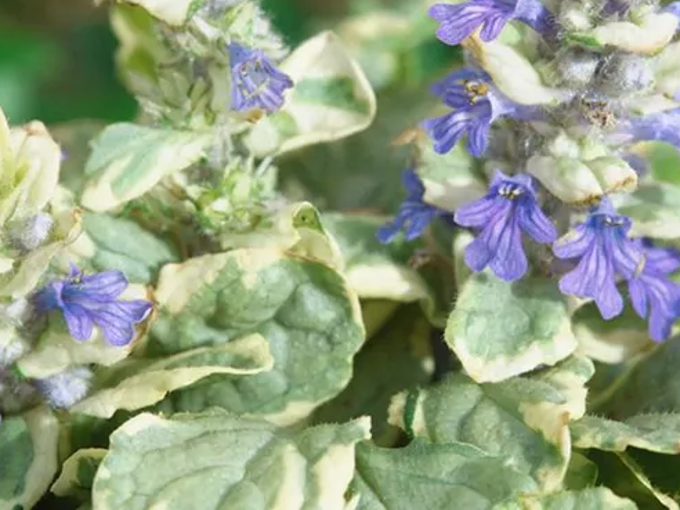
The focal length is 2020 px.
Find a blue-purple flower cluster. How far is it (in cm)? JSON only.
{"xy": [527, 201], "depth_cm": 24.9}
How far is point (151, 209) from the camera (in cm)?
26.7
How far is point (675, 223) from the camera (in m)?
0.257
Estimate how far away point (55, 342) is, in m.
0.247
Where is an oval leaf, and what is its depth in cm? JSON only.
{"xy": [270, 313], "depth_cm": 25.8}
